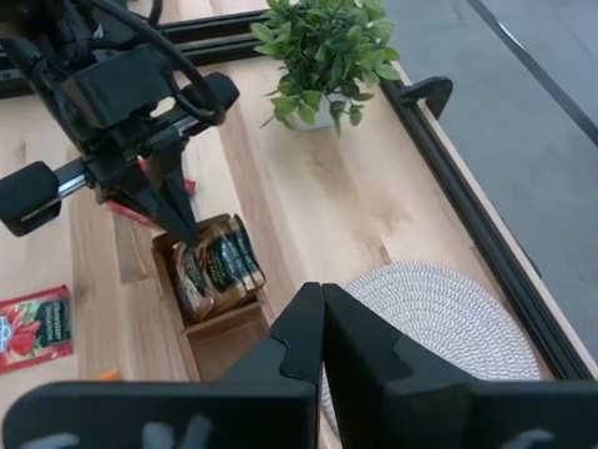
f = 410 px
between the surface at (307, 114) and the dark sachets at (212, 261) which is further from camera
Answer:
surface at (307, 114)
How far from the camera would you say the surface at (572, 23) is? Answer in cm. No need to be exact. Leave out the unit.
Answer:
215
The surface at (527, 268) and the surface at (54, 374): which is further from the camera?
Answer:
surface at (527, 268)
